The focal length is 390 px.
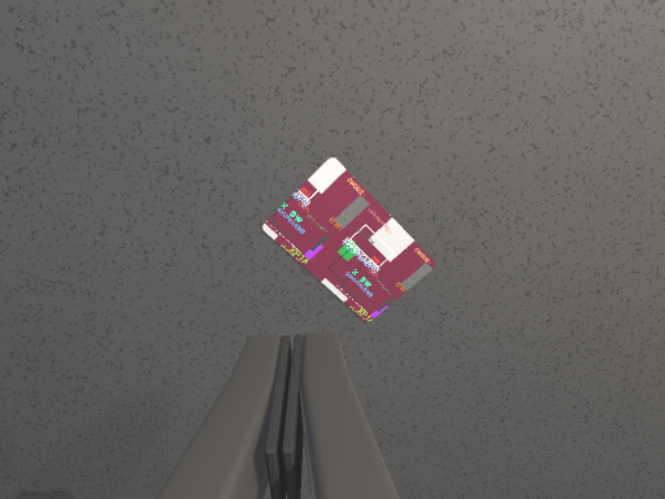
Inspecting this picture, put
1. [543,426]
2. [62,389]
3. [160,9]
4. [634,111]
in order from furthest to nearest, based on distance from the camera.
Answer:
[543,426] > [62,389] > [634,111] > [160,9]

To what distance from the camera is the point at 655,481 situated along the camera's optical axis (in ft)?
0.98

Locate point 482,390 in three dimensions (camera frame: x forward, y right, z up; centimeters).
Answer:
(25.6, 10.0, -9.4)

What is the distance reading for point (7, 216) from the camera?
0.20 m

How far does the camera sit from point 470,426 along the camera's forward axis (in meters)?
0.27

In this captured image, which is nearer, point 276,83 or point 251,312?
point 276,83

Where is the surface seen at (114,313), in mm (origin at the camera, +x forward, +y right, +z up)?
(222, -125, -37)

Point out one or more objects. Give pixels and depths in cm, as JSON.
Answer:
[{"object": "card", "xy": [348, 241], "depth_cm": 21.1}]

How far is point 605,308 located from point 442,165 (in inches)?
5.58

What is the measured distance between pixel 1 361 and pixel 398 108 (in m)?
0.27

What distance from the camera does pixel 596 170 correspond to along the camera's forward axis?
204 mm

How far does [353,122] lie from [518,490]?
0.30 m

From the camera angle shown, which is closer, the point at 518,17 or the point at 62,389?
the point at 518,17

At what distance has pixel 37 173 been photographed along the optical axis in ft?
0.62

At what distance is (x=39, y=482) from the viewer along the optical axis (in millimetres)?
267

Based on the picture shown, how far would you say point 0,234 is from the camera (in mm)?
201

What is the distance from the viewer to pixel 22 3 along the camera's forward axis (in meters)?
0.16

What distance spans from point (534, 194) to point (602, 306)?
9.0cm
